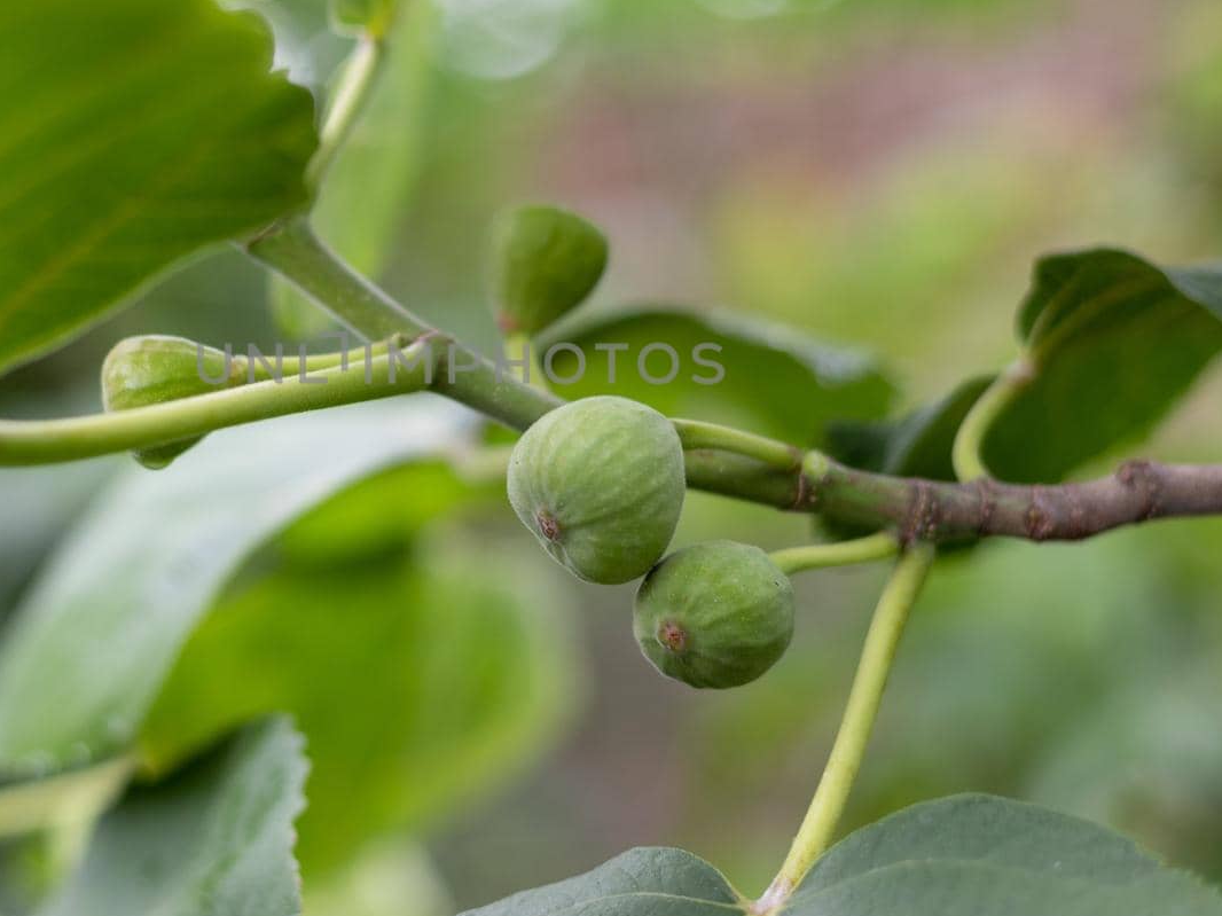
How wide does the small green fig at (x=600, y=486) measure in cm?
Answer:
Roughly 2.2 centimetres.
How far apart, point to point, are the leaf petiole at (x=200, y=409) and the small green fig at (x=600, y=486) in cm?
Answer:
Roughly 4.8 centimetres.
